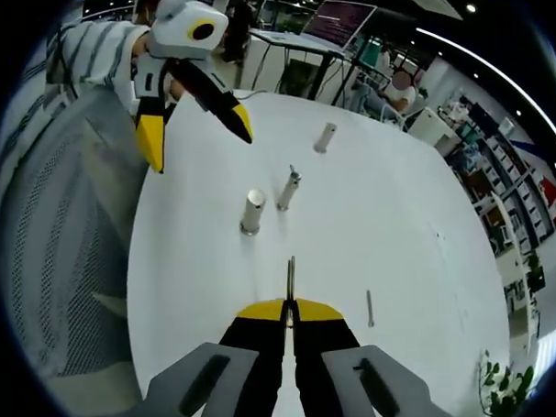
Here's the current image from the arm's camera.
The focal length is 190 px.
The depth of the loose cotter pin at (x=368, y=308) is 21.6 centimeters.
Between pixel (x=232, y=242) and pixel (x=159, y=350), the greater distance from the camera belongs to pixel (x=232, y=242).
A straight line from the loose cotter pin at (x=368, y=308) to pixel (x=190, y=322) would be 22.1 centimeters long.
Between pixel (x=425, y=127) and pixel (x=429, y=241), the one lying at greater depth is pixel (x=425, y=127).
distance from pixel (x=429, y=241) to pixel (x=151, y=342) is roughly 51.0 centimeters
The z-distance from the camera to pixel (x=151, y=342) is 13.4 centimeters.
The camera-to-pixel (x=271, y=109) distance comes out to 43.4 centimeters.
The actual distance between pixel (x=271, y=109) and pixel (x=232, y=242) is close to 35.4 centimeters.
